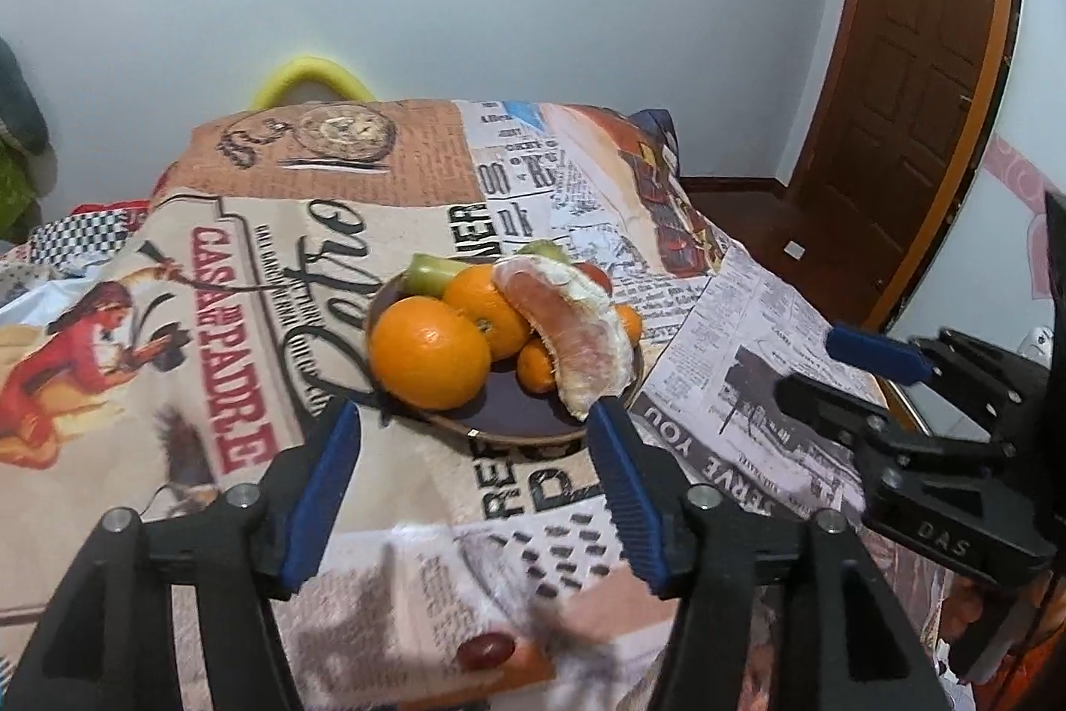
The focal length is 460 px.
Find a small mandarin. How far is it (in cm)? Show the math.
Position in the image: (536, 367)
Opposite edges: (528, 343), (540, 395)
Span in the image = √((540 − 528)² + (395 − 343)²) = 53 px
Real span ≈ 3.3 cm
Depth = focal length × real span / span in the image = 460 × 3.3 / 53 = 28.6 cm
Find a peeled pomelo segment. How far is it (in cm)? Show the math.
Position in the image: (569, 337)
Opposite edges: (541, 340), (612, 300)
Span in the image = √((612 − 541)² + (340 − 300)²) = 81 px
Real span ≈ 4.7 cm
Depth = focal length × real span / span in the image = 460 × 4.7 / 81 = 26.7 cm
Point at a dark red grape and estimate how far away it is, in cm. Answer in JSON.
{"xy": [487, 650], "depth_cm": 16.5}
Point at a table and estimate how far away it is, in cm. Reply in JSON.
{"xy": [100, 404], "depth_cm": 21.9}
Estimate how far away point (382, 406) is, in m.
0.268
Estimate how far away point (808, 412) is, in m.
0.134
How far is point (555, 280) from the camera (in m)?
0.261
